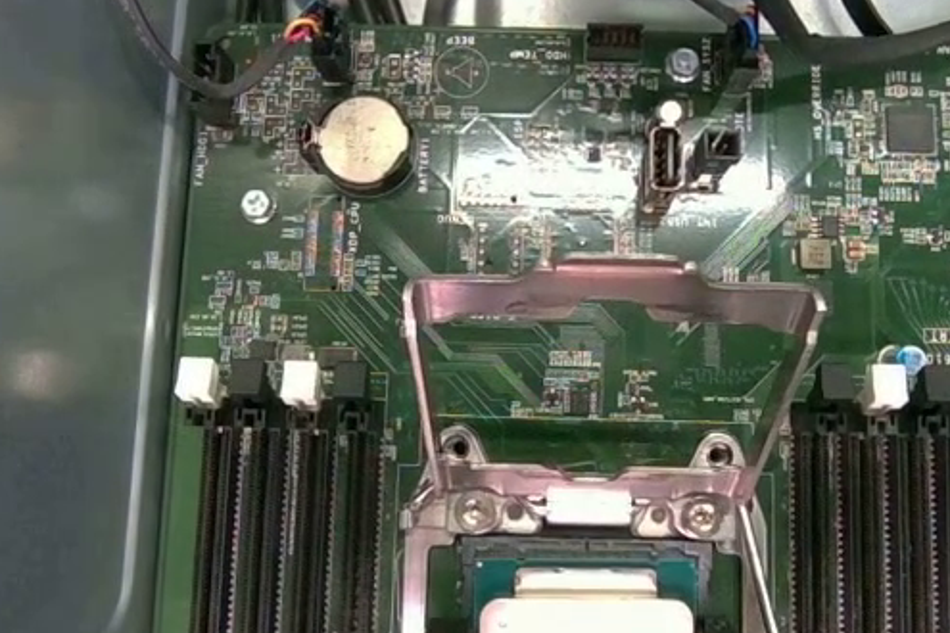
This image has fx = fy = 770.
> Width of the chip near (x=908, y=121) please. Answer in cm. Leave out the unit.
1
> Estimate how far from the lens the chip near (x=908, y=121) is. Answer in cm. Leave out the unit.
17
